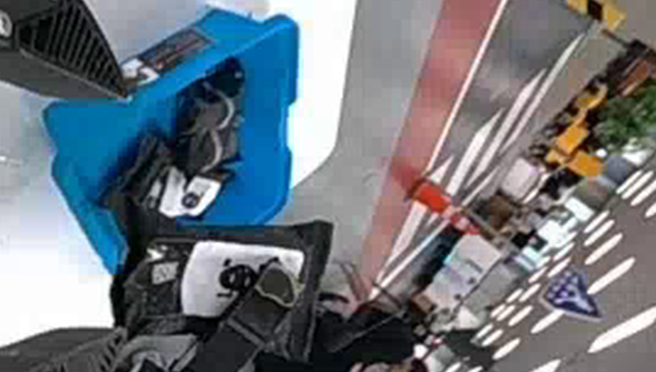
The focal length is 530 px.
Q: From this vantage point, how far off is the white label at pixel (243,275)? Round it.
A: 0.4 m
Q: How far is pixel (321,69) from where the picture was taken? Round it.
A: 0.7 m
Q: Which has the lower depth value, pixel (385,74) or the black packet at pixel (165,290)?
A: the black packet at pixel (165,290)
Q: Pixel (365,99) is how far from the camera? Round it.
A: 3.0 m
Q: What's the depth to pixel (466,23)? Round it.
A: 3.4 m
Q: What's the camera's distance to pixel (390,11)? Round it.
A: 2.5 m
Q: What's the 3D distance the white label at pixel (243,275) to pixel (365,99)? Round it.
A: 2.7 m
